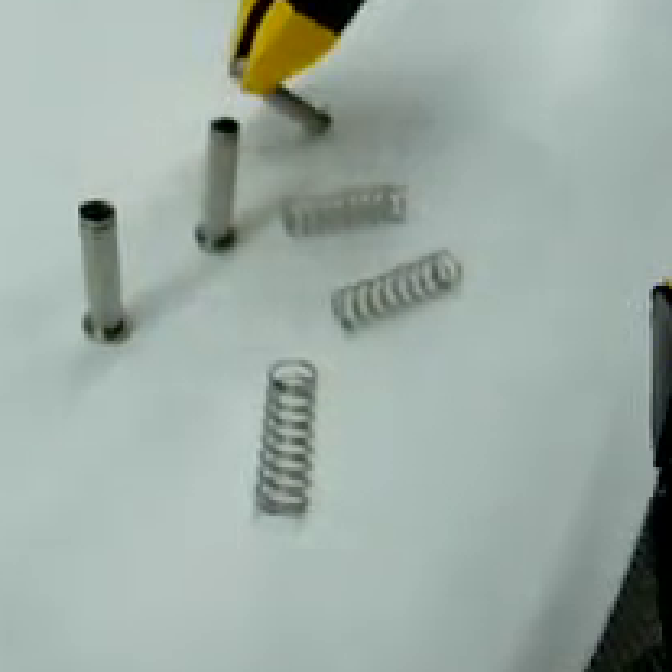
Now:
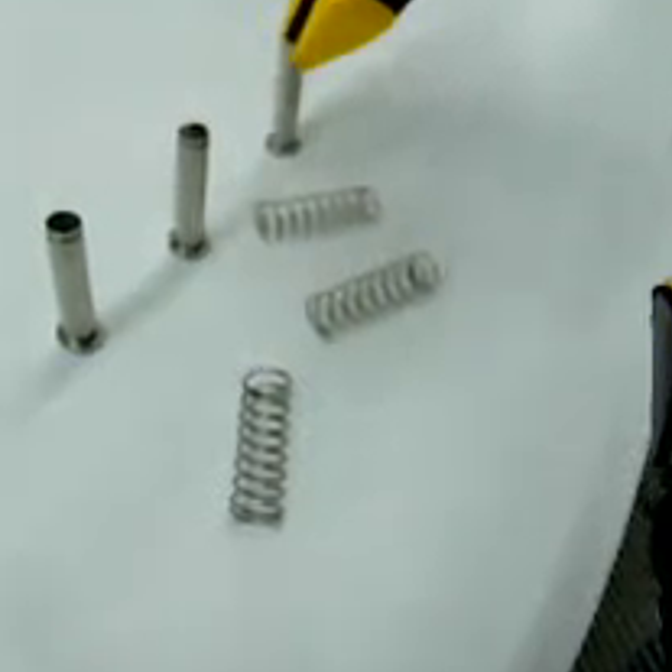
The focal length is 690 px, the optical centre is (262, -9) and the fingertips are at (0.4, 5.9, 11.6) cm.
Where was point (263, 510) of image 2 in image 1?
[288, 501]
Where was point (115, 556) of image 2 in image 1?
[138, 547]
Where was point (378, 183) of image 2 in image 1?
[403, 182]
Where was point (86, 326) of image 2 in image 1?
[113, 317]
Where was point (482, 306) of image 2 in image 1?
[504, 305]
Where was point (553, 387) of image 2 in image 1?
[573, 386]
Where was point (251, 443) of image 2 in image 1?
[276, 434]
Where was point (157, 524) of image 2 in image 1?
[179, 516]
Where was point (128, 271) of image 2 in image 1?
[154, 263]
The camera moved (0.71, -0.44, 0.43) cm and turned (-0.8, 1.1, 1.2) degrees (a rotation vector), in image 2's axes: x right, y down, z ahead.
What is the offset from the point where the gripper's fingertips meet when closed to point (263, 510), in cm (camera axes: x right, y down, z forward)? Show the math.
Same point in image 1: (288, 501)
Lens distortion: too large to triangulate
Estimated depth ≈ 16.3 cm
Right of the camera ≈ 0.0 cm
Down from the camera ≈ 15.5 cm
From the fingertips = (right, down, depth) - fingertips = (0.0, 15.5, 16.3) - (0.4, 5.9, 11.6) = (-0.4, 9.6, 4.7) cm
Would closing now pinch that exact spot? no
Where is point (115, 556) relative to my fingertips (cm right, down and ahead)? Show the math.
Same point in image 1: (138, 547)
Lens distortion: too large to triangulate
Estimated depth ≈ 14.3 cm
Right of the camera ≈ -4.2 cm
Down from the camera ≈ 16.0 cm
From the fingertips = (right, down, depth) - fingertips = (-4.2, 16.0, 14.3) - (0.4, 5.9, 11.6) = (-4.6, 10.1, 2.7) cm
Would closing now pinch that exact spot? no
